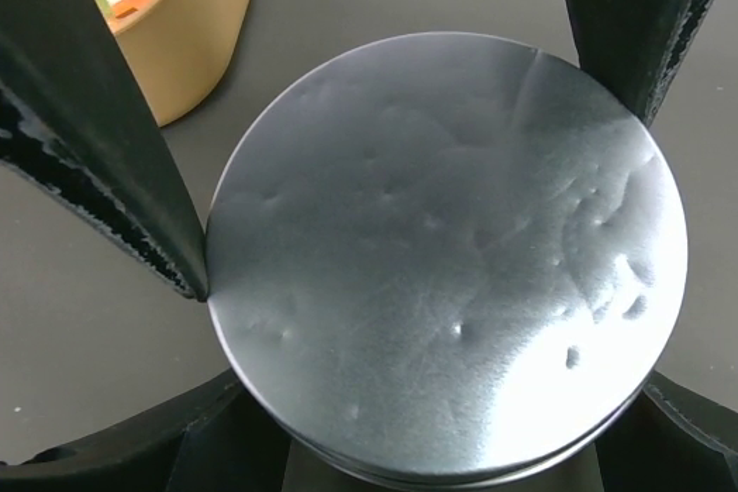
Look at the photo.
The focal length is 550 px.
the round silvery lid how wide 0.078 m
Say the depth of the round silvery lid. 0.089 m
